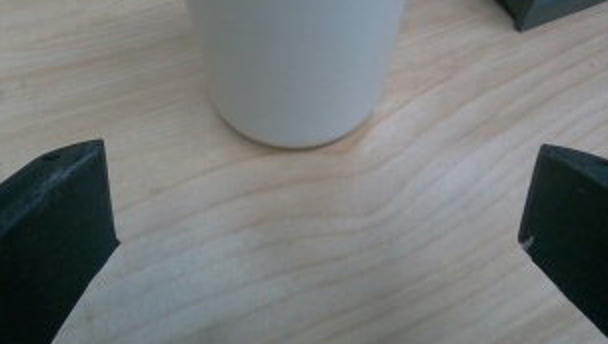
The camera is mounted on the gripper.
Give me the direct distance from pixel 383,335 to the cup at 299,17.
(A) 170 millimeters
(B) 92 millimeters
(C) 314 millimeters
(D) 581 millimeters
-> (B)
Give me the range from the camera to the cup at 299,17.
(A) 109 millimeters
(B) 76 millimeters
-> (A)
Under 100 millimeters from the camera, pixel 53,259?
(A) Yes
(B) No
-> (A)
